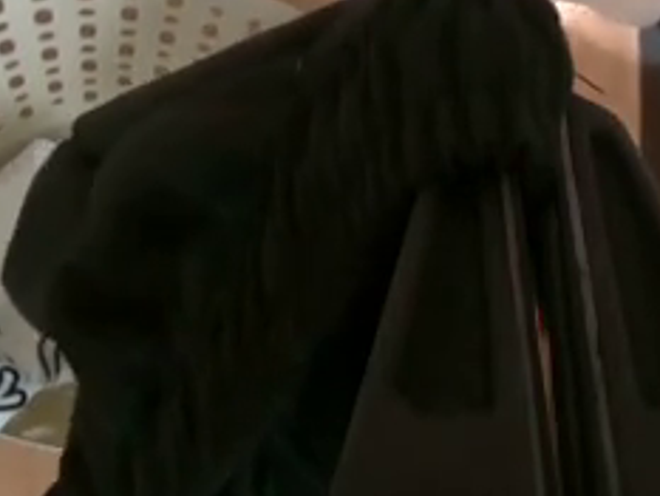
Estimate the depth separation of the spot at pixel (230, 21) relative to the spot at pixel (1, 321). Measure in centimetres. No need to be exact. Say it as you would aloud.
Answer: Fourteen centimetres
In three-dimensional space, how far apart are the spot at pixel (63, 86) and the spot at pixel (1, 321) in centimetres? No need to be exact. Say it as you would aloud.
Answer: Thirty-two centimetres
please estimate depth for the spot at pixel (160, 29)
Measure in centimetres. No need to be exact. Say it as you would aloud.
Answer: Eighty-five centimetres
Tell me how far into the scene the spot at pixel (63, 86) sits, measured from the camera. Measure in centimetres. No need to be exact. Say it as you would aloud.
Answer: Ninety-one centimetres
Measure the spot at pixel (160, 29) to the spot at pixel (230, 21), straight line. Measure in centimetres. No need to be exact. Say it as you would aloud.
Answer: Seven centimetres
